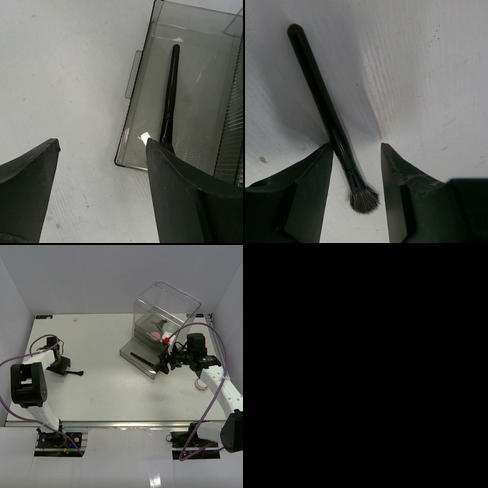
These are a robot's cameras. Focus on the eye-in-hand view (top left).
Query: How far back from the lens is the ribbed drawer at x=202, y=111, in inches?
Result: 13.3 inches
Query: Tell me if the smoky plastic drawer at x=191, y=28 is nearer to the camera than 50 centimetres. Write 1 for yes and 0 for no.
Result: 1
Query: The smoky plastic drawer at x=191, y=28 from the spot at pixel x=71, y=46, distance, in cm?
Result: 19.6 centimetres
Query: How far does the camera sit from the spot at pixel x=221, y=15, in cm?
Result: 36.9 centimetres
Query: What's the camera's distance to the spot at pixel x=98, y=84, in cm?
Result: 34.3 centimetres
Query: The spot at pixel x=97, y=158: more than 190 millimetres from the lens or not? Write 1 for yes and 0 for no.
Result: 1
